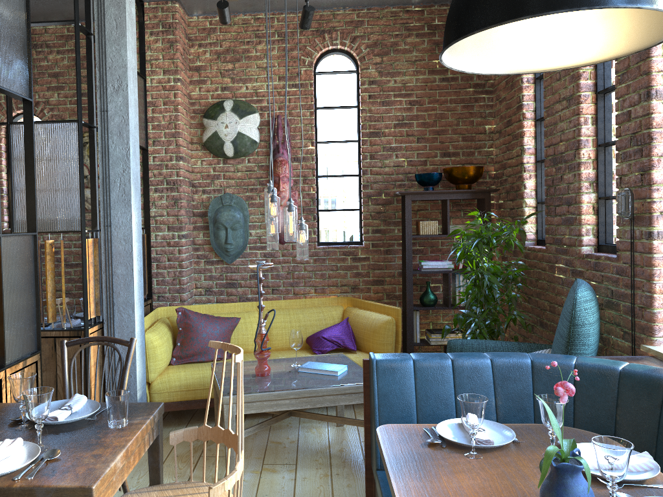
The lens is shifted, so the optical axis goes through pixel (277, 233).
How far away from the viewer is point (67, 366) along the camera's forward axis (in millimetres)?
2706

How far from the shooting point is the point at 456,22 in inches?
52.9

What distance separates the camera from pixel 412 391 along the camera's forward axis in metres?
2.52

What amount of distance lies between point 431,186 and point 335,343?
4.98 ft

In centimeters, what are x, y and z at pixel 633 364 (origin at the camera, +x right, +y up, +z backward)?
(148, -54, -237)

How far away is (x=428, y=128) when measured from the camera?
502 centimetres

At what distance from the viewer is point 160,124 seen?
4803 mm

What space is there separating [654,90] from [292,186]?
2.92m

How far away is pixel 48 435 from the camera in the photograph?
1996 millimetres

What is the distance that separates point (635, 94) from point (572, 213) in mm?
901

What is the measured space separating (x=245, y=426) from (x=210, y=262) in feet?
5.30

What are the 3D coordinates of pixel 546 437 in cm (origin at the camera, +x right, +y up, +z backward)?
(96, -72, -202)

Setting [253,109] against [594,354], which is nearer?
[594,354]

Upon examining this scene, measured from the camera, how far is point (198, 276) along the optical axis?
5179mm

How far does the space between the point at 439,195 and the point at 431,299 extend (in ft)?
2.84

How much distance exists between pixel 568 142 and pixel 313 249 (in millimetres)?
2268

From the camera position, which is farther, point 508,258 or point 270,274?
point 270,274

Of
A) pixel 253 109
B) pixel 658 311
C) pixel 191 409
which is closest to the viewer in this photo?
pixel 658 311

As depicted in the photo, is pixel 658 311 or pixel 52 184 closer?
pixel 658 311

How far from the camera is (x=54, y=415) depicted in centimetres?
212

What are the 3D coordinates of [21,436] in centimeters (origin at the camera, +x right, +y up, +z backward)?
(-89, -71, -199)

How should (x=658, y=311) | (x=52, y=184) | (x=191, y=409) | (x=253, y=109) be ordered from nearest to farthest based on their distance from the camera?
(x=658, y=311), (x=52, y=184), (x=191, y=409), (x=253, y=109)

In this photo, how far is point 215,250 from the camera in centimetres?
511
